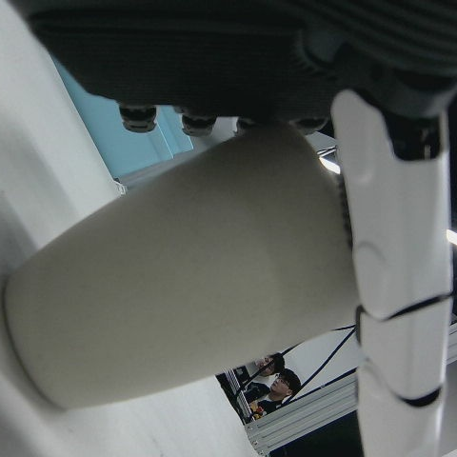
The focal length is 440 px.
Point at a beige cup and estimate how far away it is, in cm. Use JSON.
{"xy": [217, 267], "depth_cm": 11.8}
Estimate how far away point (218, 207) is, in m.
0.121
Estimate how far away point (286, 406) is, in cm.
85.1
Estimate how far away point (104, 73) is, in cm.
8.6
